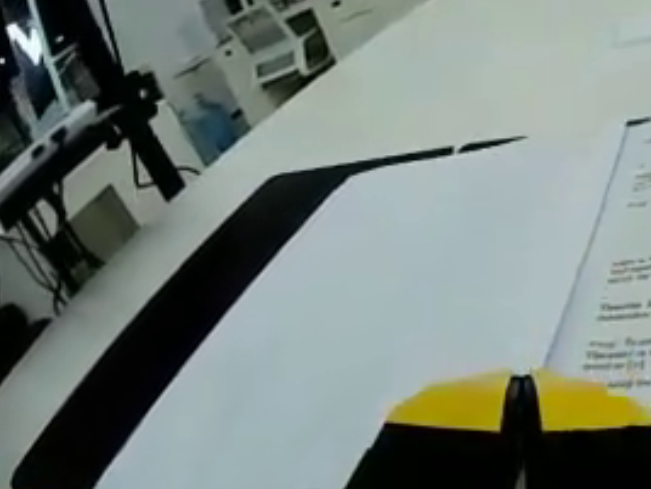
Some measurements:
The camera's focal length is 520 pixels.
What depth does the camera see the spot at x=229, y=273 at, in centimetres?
32 centimetres
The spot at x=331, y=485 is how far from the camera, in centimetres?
14 centimetres
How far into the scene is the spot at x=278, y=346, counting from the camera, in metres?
0.22 metres
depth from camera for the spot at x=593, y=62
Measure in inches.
11 inches
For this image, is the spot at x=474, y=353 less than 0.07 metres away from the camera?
No
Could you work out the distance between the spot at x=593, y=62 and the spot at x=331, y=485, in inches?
12 inches
